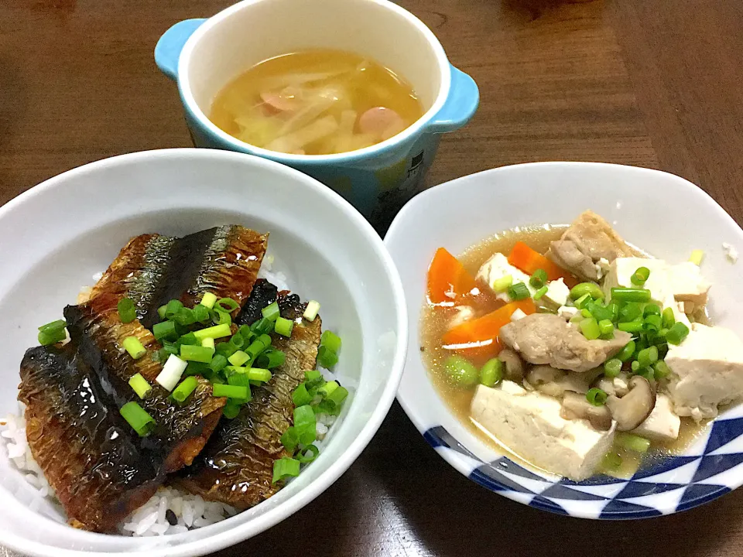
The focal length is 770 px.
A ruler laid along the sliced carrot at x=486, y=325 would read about 4.6 centimetres.
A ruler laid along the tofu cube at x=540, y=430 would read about 5.8 centimetres.
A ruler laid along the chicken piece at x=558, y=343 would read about 5.1 centimetres.
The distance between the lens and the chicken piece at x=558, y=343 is 32.4 centimetres.
